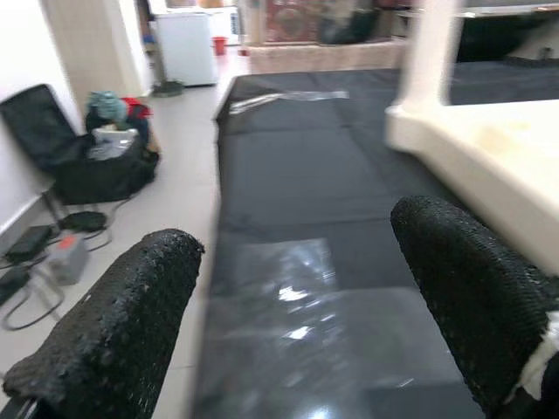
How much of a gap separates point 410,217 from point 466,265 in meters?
0.03

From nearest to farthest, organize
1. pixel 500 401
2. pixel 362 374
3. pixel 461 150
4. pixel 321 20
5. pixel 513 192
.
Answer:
pixel 500 401 < pixel 362 374 < pixel 513 192 < pixel 461 150 < pixel 321 20

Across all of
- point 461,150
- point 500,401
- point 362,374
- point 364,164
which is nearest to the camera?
point 500,401

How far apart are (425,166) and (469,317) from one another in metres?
0.31

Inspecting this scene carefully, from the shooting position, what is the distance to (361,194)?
0.31 meters

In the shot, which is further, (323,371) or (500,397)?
(323,371)

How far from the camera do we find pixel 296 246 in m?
0.25

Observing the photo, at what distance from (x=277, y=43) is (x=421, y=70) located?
0.97 meters

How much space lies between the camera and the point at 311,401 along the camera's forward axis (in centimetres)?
15.7

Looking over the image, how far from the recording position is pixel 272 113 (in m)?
0.52

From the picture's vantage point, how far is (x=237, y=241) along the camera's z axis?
265 mm

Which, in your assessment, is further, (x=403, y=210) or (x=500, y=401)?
(x=403, y=210)

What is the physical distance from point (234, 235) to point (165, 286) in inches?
7.59

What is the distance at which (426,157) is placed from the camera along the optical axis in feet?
1.18

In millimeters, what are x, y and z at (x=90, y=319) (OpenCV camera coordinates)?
(-32, 19, 60)

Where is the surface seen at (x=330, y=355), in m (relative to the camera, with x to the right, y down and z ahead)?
(0.024, 0.073, 0.177)

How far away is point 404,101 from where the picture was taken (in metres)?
0.39

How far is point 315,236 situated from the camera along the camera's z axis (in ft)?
0.86

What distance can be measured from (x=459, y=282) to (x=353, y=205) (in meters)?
0.23

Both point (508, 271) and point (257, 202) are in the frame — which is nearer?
point (508, 271)

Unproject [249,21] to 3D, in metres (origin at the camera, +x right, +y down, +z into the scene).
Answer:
(-0.109, -0.636, 1.208)

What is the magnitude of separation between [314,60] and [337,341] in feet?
3.89

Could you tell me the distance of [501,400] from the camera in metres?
0.06
